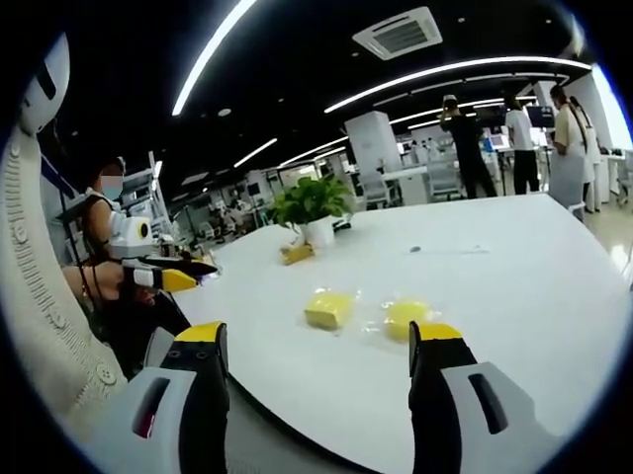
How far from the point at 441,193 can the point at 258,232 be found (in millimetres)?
2734

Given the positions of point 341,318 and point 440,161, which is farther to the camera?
point 440,161

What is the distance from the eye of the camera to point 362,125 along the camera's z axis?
5012mm

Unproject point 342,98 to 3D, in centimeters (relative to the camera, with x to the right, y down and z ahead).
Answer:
(52.0, -283.9, 369.6)

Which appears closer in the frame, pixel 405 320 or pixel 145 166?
pixel 405 320

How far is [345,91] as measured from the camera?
3.44m

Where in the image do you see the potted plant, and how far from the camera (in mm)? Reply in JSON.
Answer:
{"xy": [315, 210], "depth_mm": 891}

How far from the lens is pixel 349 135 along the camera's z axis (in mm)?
5231

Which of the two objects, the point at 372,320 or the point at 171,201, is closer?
the point at 372,320

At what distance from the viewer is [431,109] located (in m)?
4.70

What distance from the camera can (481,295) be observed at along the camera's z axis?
12.71 inches

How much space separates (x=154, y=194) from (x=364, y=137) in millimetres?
4975

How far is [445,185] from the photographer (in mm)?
2745

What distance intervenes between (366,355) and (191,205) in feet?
20.70

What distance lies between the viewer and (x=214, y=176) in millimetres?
5478

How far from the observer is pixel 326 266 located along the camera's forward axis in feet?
2.45

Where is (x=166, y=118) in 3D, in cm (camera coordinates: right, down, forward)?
(-235.0, -178.6, 224.5)

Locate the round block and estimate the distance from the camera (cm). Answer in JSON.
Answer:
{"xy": [406, 317], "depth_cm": 32.5}

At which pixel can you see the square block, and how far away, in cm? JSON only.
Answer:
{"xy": [331, 309], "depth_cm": 41.9}

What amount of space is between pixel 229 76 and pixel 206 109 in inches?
33.14

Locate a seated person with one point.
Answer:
(107, 232)
